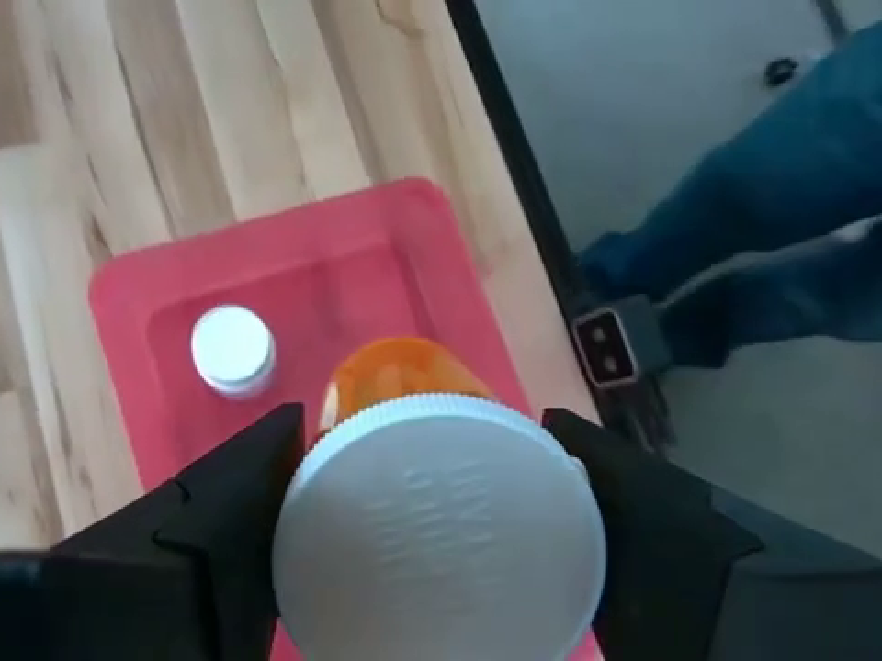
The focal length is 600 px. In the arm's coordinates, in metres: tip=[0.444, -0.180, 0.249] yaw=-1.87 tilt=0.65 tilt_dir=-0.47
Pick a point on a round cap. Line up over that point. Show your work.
Round cap: pixel (440, 559)
Spot straight below the gripper: (432, 439)
Gap right in the picture ≈ -0.006 m
Gap up in the picture ≈ -0.019 m
Picture right, in the arm's axes = (cos(yaw), sin(yaw)) = (cos(-1.87), sin(-1.87)) = (-0.295, -0.956)
Picture up, in the arm's axes = (-sin(yaw), cos(yaw)) = (0.956, -0.295)
Move = gap right × picture right + gap up × picture up = -0.006 × (-0.295, -0.956) + (-0.019) × (0.956, -0.295) = (-0.016, 0.011) m
Goal = tip + move = (0.444, -0.180) + (-0.016, 0.011) = (0.428, -0.169) m
Distance to move = √((-0.016)² + 0.011²) = 0.019 m
Already lined up (within 0.02 m)? 0.019 < 0.02, so yes
